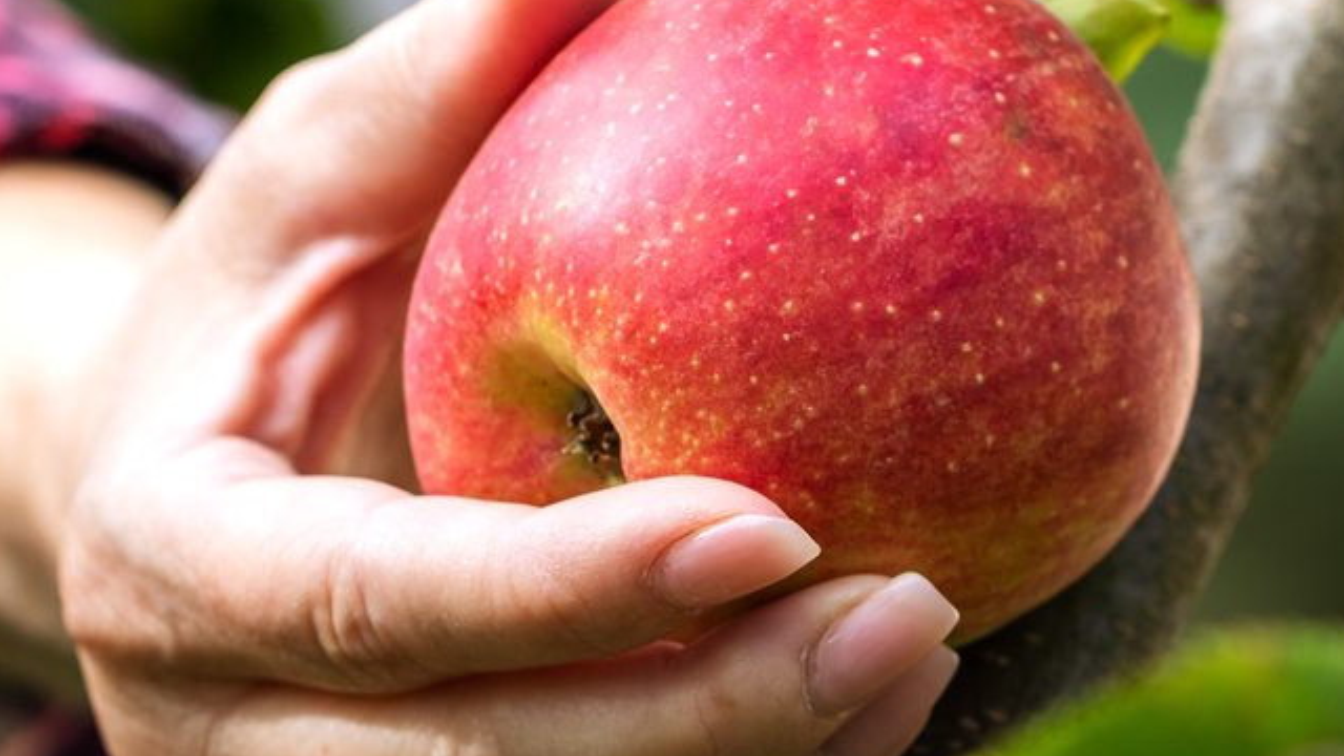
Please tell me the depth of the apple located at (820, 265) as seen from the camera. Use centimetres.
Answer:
Somewhere near 37.2 centimetres.
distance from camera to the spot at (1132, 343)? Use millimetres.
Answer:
Its depth is about 372 millimetres.
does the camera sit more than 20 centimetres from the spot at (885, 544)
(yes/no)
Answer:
yes
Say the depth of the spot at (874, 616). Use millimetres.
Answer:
It's about 363 millimetres away.
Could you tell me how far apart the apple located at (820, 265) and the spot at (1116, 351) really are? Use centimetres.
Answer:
Just about 3.0 centimetres.
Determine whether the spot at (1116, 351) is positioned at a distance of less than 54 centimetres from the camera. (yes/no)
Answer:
yes
